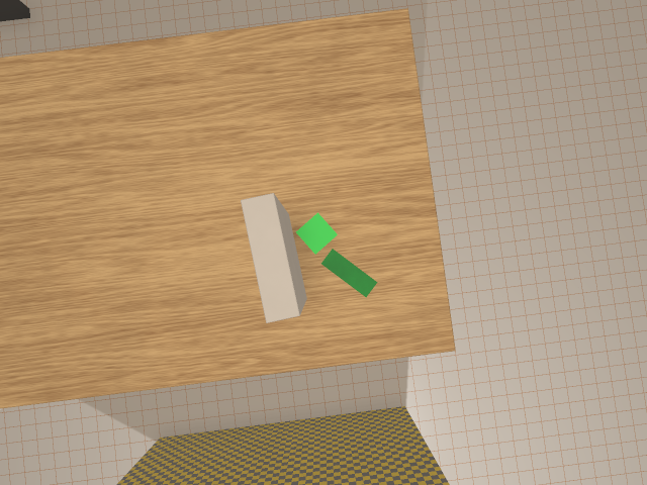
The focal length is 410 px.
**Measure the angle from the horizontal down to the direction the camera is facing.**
87 degrees

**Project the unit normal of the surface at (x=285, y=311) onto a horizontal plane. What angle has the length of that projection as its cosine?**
90 degrees

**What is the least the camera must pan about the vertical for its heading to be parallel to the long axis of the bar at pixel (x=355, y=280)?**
56 degrees

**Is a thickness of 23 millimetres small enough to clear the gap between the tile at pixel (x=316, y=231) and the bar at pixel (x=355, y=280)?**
No

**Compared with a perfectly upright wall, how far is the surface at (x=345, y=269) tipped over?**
90 degrees

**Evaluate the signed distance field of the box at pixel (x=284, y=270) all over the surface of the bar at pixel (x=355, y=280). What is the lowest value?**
34 millimetres

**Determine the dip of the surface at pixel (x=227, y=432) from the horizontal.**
88 degrees

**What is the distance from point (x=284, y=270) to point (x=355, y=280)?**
229 millimetres

